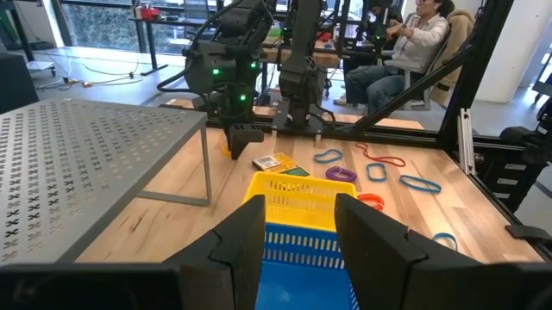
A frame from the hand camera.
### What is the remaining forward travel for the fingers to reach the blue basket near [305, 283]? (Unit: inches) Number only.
6.4

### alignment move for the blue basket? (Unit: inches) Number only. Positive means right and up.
[+0.9, -7.8]

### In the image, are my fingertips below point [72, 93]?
yes

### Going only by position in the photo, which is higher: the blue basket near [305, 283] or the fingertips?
the fingertips

